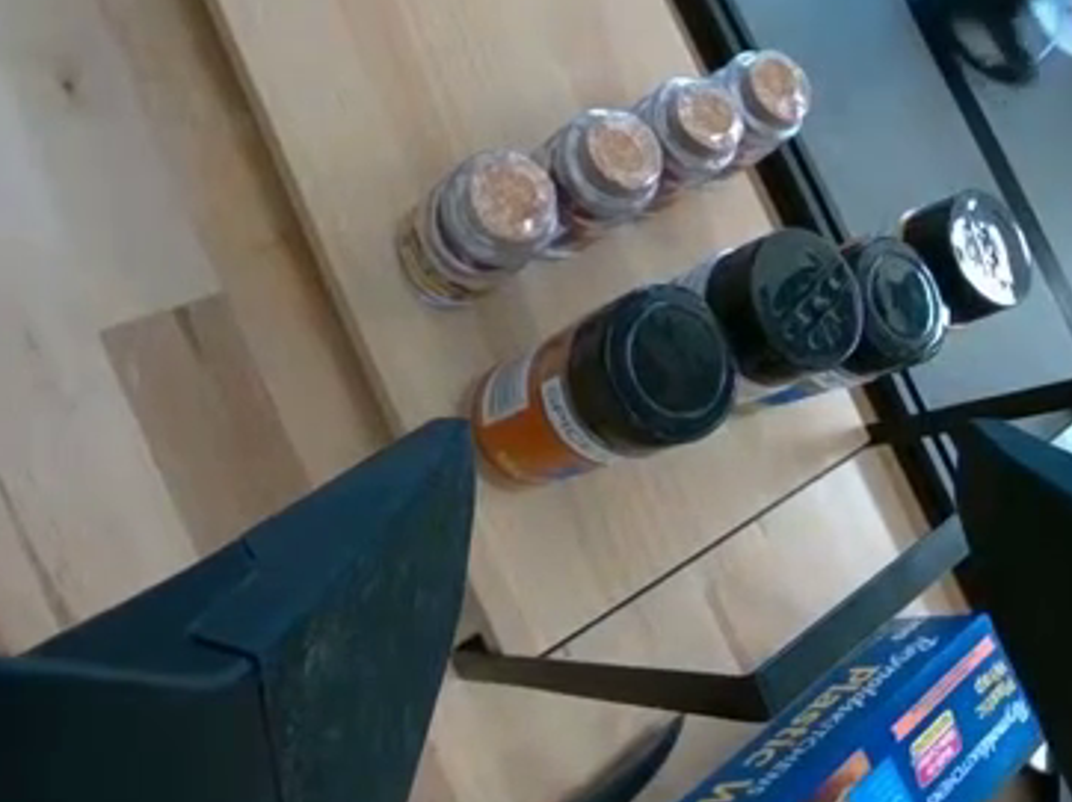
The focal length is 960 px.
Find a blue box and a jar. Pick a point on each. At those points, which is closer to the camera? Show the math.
Blue box: pixel (904, 738), depth ≈ 37.6 cm
Jar: pixel (617, 395), depth ≈ 24.8 cm
Compare the depths: 24.8 < 37.6
Closer: jar
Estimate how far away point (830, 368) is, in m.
0.289
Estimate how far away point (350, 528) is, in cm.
7.7
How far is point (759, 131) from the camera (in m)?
0.381
